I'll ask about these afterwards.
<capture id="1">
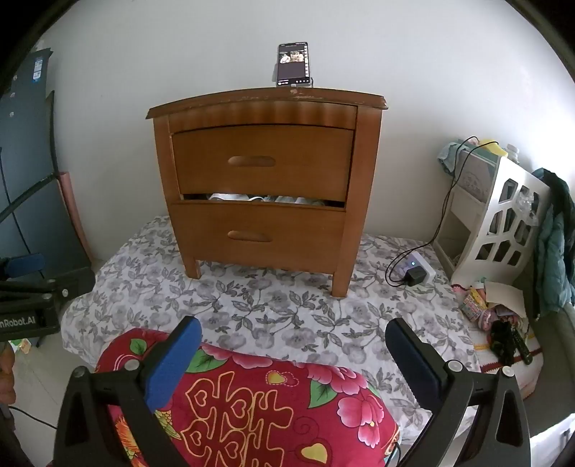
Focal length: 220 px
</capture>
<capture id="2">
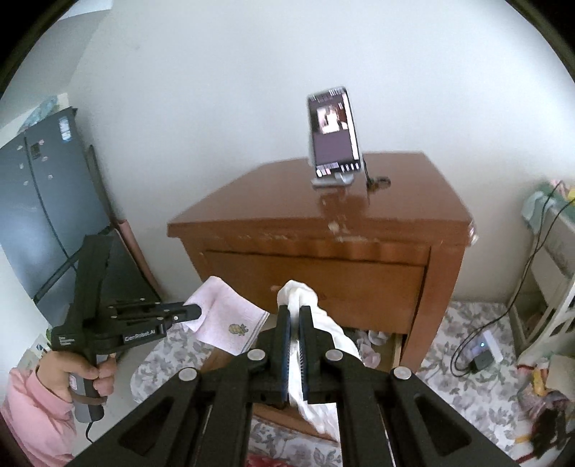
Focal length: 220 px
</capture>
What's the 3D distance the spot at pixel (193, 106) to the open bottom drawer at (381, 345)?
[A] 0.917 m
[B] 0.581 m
A
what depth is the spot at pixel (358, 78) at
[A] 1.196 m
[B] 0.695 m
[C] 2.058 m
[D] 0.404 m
D
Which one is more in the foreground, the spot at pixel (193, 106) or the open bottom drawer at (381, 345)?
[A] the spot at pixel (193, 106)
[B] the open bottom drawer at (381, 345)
B
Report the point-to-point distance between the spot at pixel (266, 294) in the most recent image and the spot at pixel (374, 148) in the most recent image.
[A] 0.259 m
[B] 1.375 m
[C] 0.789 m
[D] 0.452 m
D
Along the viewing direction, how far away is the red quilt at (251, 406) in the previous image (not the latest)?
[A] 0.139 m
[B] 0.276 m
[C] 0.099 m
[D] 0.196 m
D
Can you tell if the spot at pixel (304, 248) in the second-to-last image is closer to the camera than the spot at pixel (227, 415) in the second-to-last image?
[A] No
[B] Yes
A
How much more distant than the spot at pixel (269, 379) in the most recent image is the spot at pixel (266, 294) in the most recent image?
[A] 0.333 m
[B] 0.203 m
A
